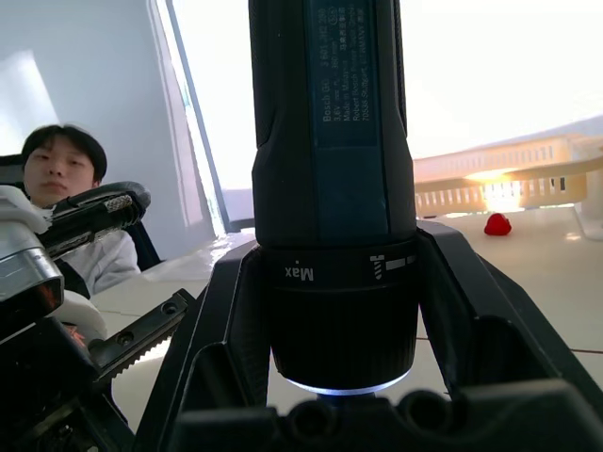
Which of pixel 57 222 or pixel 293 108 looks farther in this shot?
pixel 57 222

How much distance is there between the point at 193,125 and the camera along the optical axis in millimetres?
1110

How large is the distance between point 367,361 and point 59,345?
10.0cm

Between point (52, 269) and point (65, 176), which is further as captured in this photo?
point (65, 176)

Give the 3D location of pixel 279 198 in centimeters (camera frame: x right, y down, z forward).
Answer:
(-0.5, -0.5, 7.8)

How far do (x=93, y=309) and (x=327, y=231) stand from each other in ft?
0.36

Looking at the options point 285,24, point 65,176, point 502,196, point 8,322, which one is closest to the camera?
point 285,24

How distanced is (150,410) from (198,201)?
1.15 metres

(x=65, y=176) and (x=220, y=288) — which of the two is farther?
(x=65, y=176)

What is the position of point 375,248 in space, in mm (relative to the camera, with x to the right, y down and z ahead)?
(15, 5, 76)

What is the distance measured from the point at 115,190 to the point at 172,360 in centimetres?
8.0

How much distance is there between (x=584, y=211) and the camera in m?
0.46

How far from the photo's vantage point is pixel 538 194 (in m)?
0.45

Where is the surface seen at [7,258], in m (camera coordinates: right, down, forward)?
(-0.072, 0.008, 0.089)

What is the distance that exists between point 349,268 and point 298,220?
0.01 meters

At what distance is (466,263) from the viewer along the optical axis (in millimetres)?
69

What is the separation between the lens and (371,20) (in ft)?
0.24

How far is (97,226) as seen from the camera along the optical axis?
120mm

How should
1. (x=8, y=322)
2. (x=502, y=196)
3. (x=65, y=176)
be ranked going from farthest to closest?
(x=65, y=176)
(x=502, y=196)
(x=8, y=322)

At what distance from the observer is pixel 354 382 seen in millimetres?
85

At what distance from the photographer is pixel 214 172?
1141 millimetres

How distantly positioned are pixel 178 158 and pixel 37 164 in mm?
368

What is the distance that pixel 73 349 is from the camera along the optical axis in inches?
4.67
